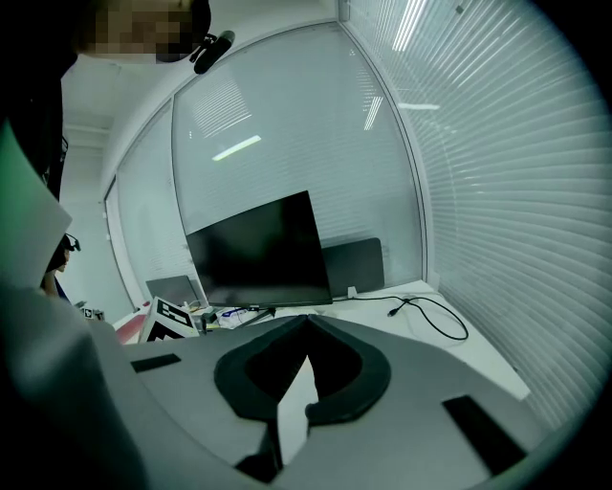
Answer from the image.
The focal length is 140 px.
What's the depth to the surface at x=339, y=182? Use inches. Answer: 22.8
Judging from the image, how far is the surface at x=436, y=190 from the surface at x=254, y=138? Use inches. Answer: 33.0
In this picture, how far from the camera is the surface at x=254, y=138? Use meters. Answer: 0.591
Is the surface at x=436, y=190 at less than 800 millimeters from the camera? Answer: yep
